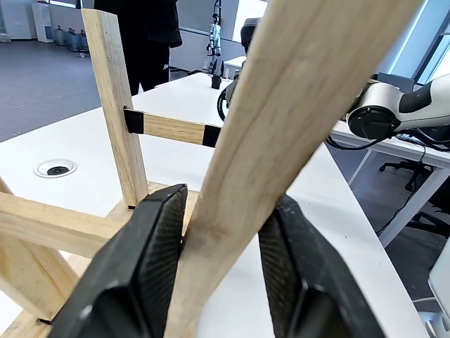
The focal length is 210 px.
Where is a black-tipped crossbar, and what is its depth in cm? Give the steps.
Pixel: (171, 127)
Edge pixels: (168, 139), (172, 118)
Size in the image = √((172 - 168)² + (139 - 118)²) = 21 px
True size ≈ 2.2 cm
Distance from the camera = focal length · true size / size in the image = 210 · 2.2 / 21 = 22.0 cm
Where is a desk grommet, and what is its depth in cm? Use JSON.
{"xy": [55, 167], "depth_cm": 35.9}
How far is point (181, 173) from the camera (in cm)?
41.7
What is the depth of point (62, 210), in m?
0.108
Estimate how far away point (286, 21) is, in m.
0.049
